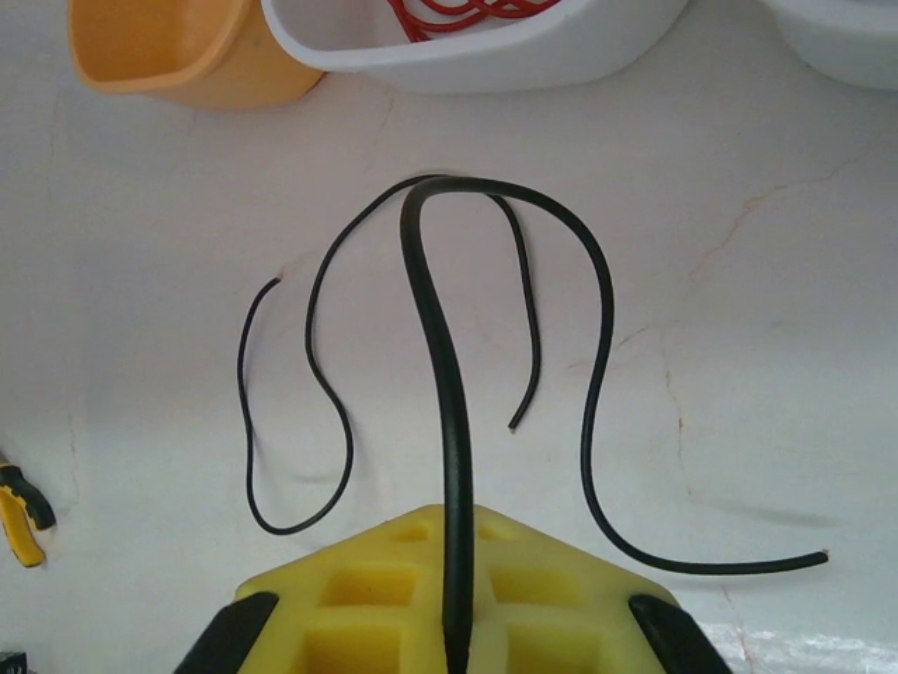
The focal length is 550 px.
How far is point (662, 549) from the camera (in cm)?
19.2
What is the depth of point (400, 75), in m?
0.198
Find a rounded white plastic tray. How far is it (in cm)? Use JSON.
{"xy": [581, 41], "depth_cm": 16.1}
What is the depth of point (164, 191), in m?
0.366
